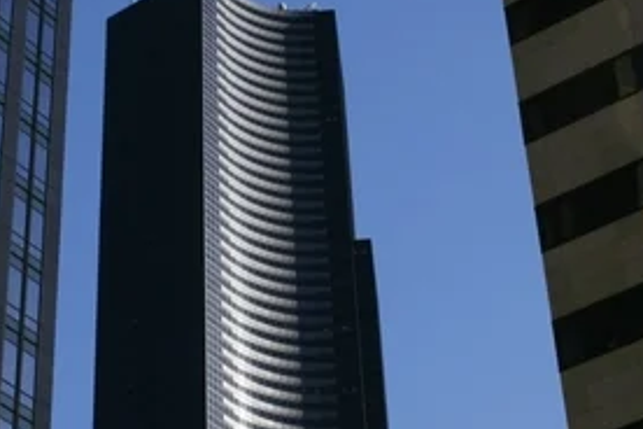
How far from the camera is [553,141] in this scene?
44.4 m

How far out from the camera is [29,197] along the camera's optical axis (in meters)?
78.2

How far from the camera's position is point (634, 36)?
4413 cm

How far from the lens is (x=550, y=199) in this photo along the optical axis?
43.7 meters

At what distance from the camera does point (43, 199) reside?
79.1 m

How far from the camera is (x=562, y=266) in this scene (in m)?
42.5

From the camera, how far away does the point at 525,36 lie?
153 ft

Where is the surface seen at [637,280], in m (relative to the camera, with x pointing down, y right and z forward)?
(1.55, 7.35, 40.86)

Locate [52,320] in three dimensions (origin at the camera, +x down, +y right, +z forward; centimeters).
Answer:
(463, -1176, 7599)

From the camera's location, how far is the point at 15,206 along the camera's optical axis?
252 feet

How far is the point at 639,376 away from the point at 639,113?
23.0 feet

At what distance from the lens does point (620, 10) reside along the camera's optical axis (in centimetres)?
4481

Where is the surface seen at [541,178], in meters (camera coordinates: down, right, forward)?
(-0.91, 5.54, 44.09)
